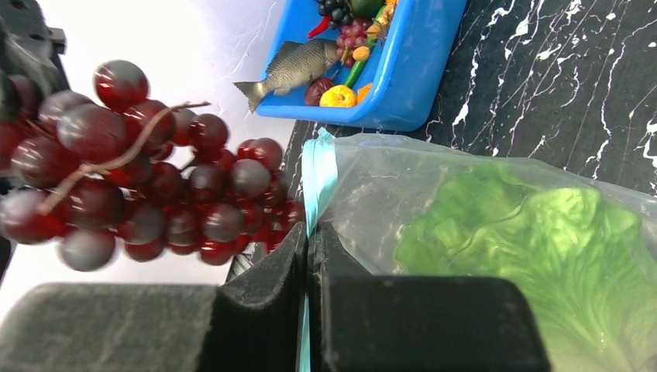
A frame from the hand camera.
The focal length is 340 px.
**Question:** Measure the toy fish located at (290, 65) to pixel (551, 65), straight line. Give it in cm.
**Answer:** Roughly 37.0 cm in a straight line.

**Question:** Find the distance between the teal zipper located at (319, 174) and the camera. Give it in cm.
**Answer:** It's 14.6 cm away.

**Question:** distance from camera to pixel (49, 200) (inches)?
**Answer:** Depth: 4.5 in.

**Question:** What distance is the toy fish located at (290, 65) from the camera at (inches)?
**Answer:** About 21.8 in from the camera.

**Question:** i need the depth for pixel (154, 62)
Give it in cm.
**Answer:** That's 57.2 cm.

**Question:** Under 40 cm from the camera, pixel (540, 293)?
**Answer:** Yes.

